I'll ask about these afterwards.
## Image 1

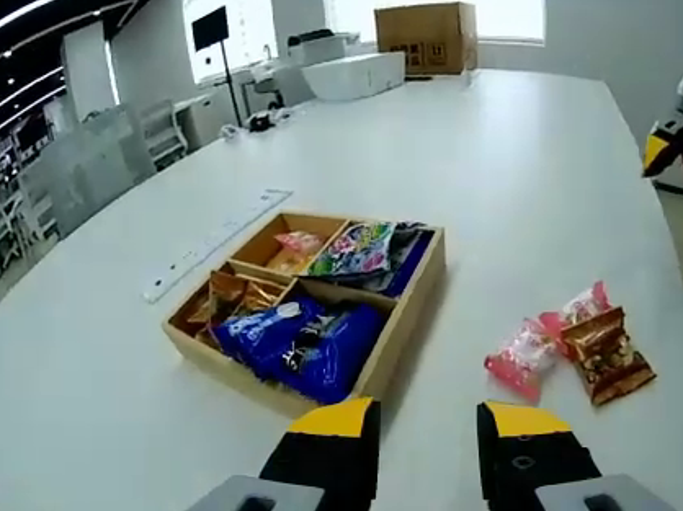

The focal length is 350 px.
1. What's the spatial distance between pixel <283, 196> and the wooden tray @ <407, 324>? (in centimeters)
about 36.2 cm
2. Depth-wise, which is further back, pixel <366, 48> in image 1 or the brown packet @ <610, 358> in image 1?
pixel <366, 48> in image 1
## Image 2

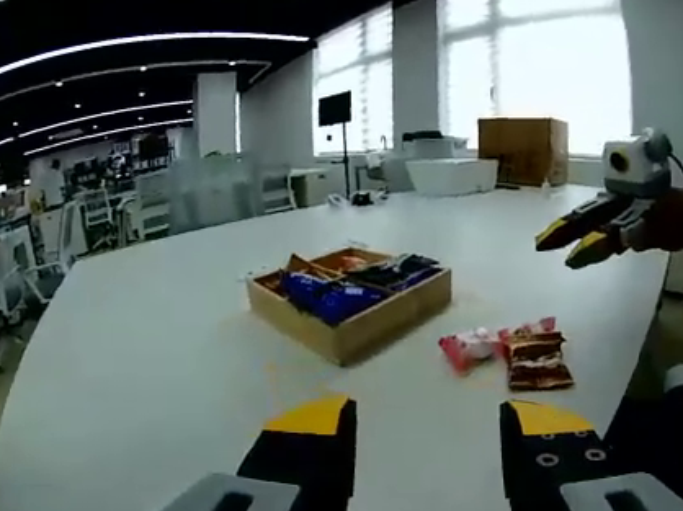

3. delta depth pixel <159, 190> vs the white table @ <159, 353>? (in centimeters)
about 227.3 cm
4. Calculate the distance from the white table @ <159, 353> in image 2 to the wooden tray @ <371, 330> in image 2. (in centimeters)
about 27.3 cm
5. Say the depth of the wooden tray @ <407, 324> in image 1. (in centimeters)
about 25.8 cm
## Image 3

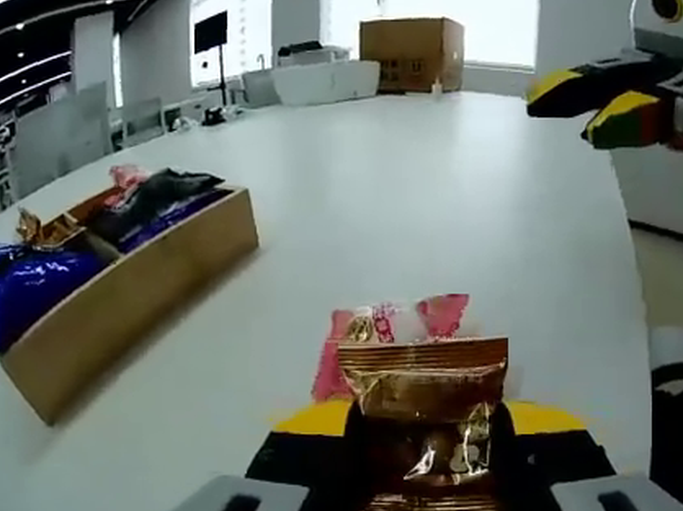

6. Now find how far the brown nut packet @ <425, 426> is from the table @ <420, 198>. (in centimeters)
about 23.9 cm
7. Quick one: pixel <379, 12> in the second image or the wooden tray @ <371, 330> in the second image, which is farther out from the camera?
pixel <379, 12> in the second image
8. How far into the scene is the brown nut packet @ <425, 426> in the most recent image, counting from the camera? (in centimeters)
about 10.1 cm
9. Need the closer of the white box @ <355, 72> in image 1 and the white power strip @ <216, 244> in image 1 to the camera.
the white power strip
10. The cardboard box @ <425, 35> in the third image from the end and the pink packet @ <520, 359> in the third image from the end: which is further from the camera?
the cardboard box
